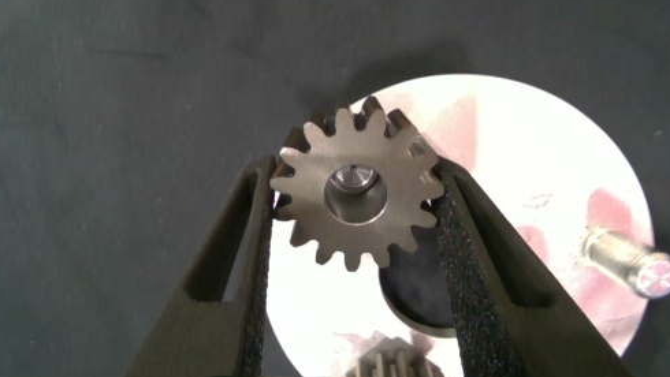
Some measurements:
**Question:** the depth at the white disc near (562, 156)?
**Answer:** Estimated at 153 millimeters.

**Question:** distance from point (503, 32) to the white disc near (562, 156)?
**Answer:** It comes to 47 millimeters.

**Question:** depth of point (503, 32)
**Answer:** It's 153 millimeters away.

